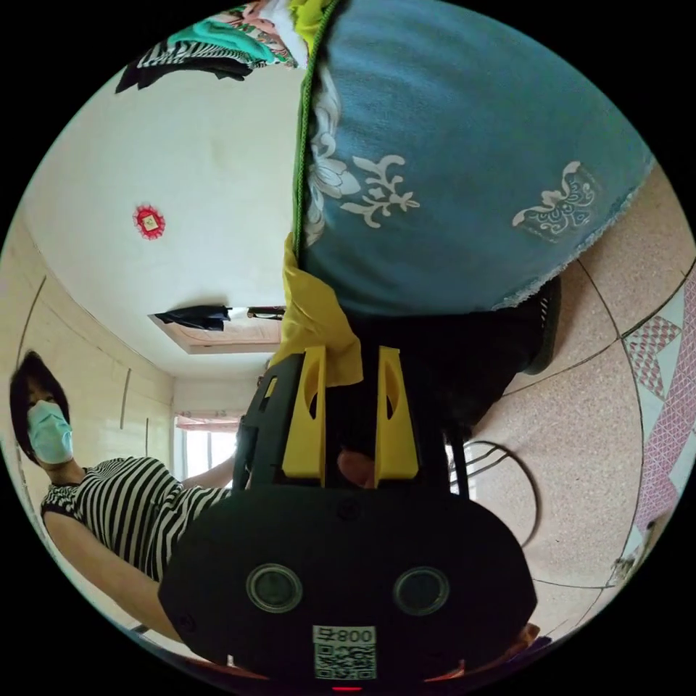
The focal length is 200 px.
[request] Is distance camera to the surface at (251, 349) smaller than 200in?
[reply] yes
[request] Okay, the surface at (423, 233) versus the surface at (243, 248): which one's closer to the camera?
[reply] The surface at (423, 233) is nearer the lens.
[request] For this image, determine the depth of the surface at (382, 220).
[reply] 5.6in.
